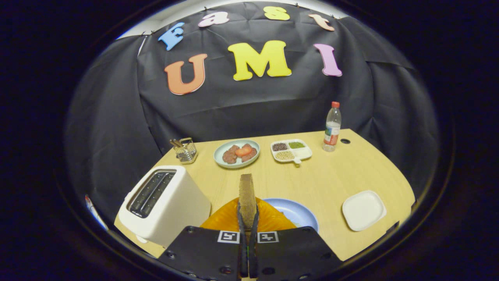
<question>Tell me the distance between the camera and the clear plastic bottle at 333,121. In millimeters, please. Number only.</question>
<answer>409</answer>
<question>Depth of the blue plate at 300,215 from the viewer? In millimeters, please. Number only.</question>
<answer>228</answer>
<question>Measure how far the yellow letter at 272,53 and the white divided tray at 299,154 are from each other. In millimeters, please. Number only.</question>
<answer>698</answer>
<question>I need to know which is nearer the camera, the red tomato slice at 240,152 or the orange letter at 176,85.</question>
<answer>red tomato slice</answer>
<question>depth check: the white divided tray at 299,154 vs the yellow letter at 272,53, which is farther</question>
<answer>yellow letter</answer>
